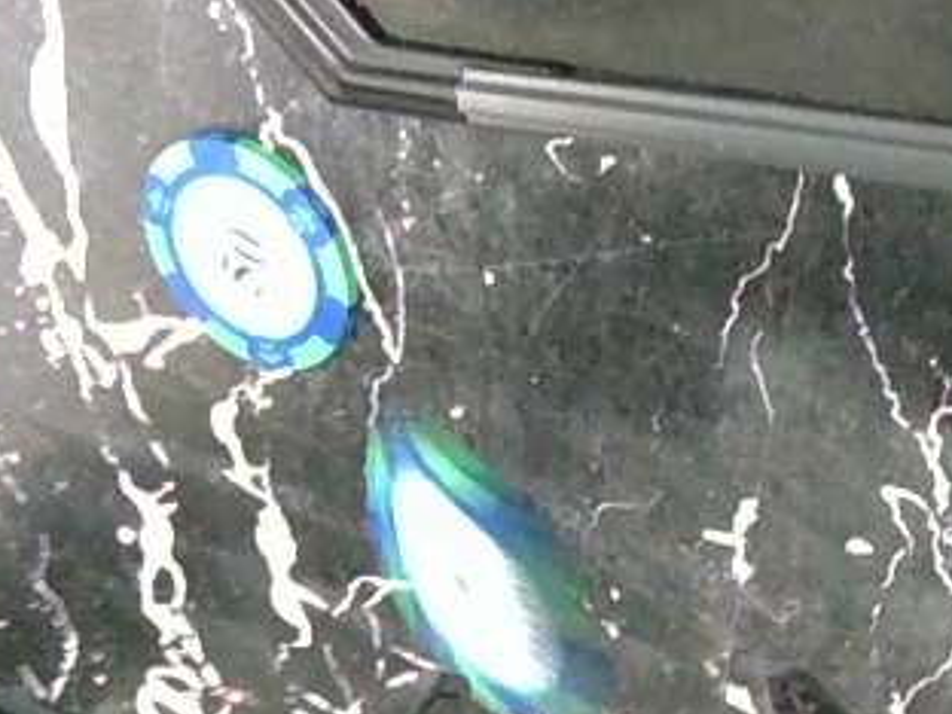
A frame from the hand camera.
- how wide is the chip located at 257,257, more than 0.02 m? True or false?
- true
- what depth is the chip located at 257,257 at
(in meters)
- 0.211 m
